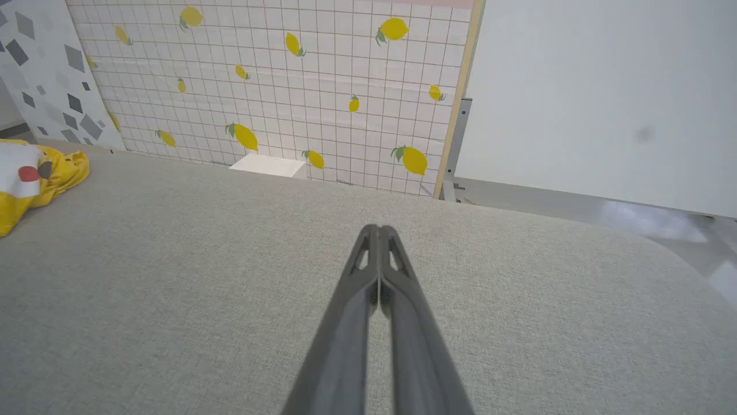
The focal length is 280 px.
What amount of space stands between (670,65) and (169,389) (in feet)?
4.14

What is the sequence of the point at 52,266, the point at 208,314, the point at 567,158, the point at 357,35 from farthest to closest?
the point at 567,158, the point at 357,35, the point at 52,266, the point at 208,314

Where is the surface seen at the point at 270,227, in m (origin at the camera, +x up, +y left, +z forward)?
(-0.024, 0.115, 0.333)

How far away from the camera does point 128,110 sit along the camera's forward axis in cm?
101.0

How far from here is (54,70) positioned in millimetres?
970

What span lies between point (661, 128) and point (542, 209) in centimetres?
42.5

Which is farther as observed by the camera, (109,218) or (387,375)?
(109,218)

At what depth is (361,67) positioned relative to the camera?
0.78 meters

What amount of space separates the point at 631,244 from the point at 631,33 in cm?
73.5

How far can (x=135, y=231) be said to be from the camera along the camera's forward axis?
0.31 m

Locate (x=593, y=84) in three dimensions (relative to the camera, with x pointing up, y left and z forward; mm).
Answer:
(368, -672, 828)

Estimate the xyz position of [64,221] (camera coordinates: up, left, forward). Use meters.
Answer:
(-0.016, 0.365, 0.324)

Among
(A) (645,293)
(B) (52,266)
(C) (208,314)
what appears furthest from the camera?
(A) (645,293)

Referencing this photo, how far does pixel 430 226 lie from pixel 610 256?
22.8 centimetres

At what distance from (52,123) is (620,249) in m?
1.88

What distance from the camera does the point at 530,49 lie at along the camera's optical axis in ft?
2.67

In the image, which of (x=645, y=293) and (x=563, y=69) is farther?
(x=563, y=69)

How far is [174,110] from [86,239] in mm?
854

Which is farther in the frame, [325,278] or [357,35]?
[357,35]

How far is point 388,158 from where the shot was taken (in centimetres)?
91.1

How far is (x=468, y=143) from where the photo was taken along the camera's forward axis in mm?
1003

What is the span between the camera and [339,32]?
742mm

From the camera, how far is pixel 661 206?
3.231ft
